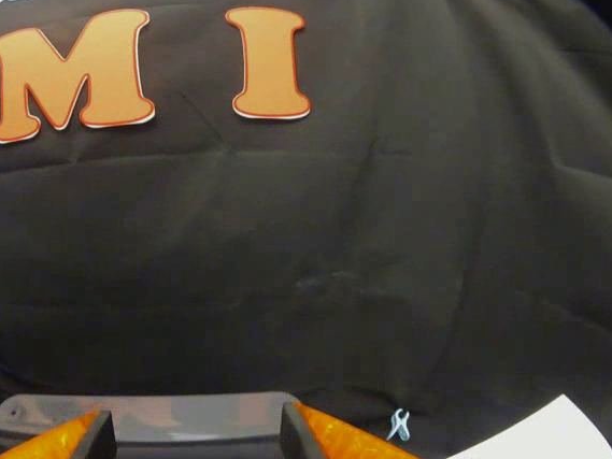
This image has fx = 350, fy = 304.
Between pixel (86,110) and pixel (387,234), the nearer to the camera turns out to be pixel (86,110).
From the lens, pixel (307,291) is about 0.865 meters away.
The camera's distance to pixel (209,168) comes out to 0.720 meters.
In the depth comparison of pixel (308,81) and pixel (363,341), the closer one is pixel (308,81).
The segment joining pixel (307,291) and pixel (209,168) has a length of 0.412 meters.
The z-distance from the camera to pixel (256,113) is 0.720 meters.
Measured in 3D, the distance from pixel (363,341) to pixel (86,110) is 0.964 meters.
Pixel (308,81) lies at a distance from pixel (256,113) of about 0.152 meters.
